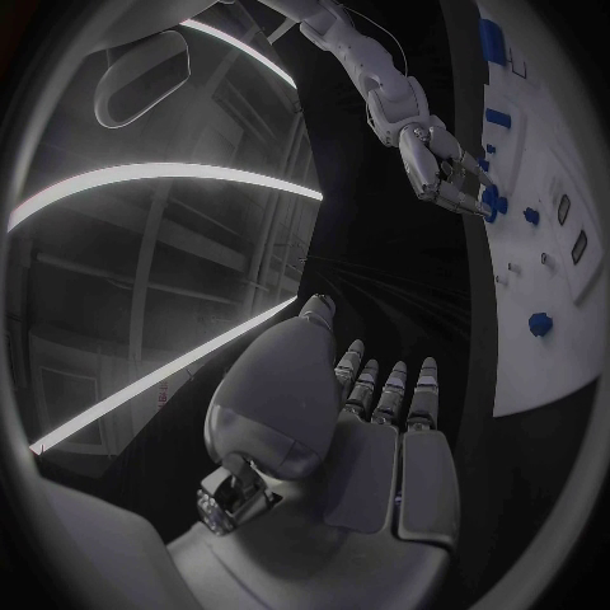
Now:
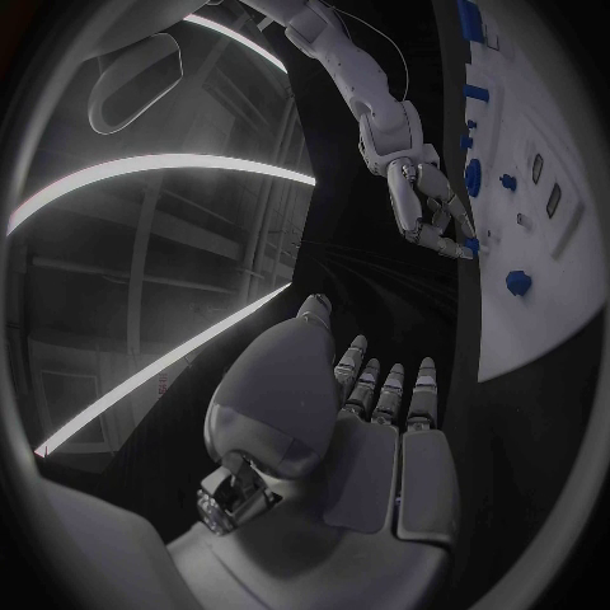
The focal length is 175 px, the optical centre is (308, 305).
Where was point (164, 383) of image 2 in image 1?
[165, 390]
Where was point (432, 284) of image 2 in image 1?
[439, 302]
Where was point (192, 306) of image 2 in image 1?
[196, 316]
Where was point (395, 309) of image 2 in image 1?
[402, 328]
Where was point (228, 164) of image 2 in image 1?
[235, 176]
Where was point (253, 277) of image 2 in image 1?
[258, 290]
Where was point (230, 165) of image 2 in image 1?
[238, 177]
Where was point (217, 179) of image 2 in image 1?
[225, 190]
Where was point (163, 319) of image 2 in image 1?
[166, 327]
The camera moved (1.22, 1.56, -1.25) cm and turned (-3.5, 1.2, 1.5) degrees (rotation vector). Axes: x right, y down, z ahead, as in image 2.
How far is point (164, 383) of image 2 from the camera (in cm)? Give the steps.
Match in image 1: (165, 390)
Lens distortion: too large to triangulate
Estimated depth ~ 168.8 cm
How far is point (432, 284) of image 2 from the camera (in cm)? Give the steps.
Match in image 1: (439, 302)
Lens distortion: too large to triangulate
Estimated depth ~ 83.8 cm
